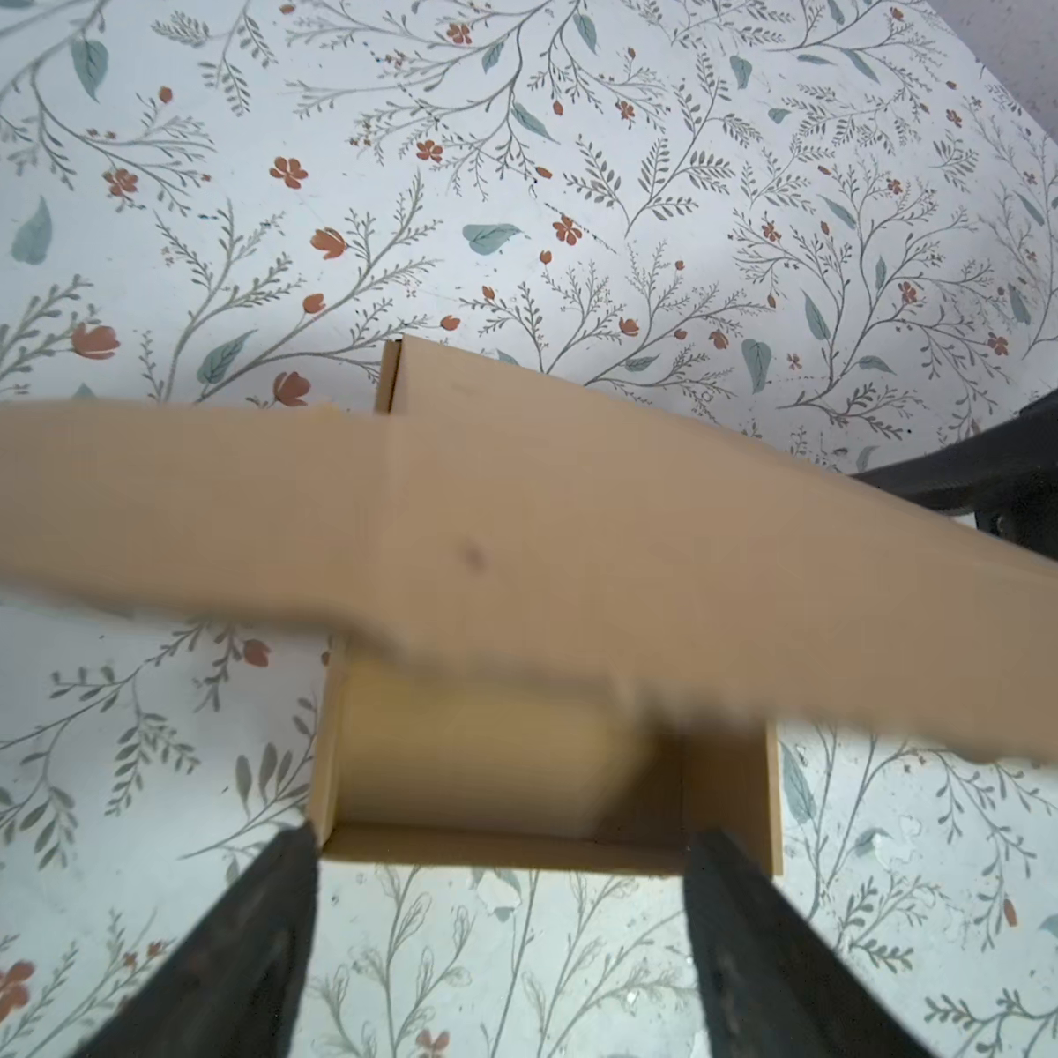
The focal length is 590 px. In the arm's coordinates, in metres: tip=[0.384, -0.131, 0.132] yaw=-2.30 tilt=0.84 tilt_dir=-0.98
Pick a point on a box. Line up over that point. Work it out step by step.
Box: at (465, 769)
Where the gripper would land: (415, 797)
Gap right in the image ≈ 0.017 m
Gap up in the image ≈ 0.009 m
Image right, in the arm's axes = (cos(yaw), sin(yaw)) = (cos(-2.30), sin(-2.30)) = (-0.666, -0.746)
Image up, in the arm's axes = (-sin(yaw), cos(yaw)) = (0.746, -0.666)
Move = gap right * image right + gap up * image up = 0.017 * (-0.666, -0.746) + 0.009 * (0.746, -0.666) = (-0.005, -0.019) m
Target = tip + move = (0.384, -0.131) + (-0.005, -0.019) = (0.379, -0.150) m
Distance to move = sqrt((-0.005)^2 + (-0.019)^2) = 0.01965 m
Already lined up (within 0.02 m)? 0.01965 < 0.02, so yes
